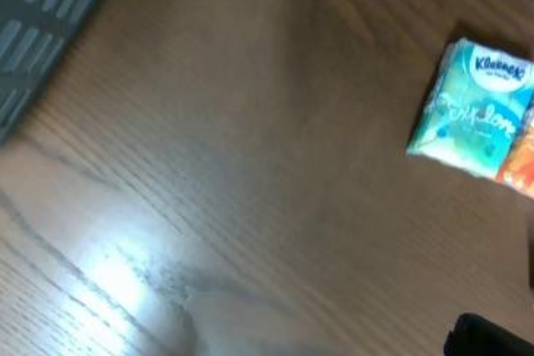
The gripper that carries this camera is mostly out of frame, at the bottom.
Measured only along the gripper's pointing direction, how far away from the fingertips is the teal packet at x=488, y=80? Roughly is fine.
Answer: Roughly 21 cm
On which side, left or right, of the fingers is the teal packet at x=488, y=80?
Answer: Right
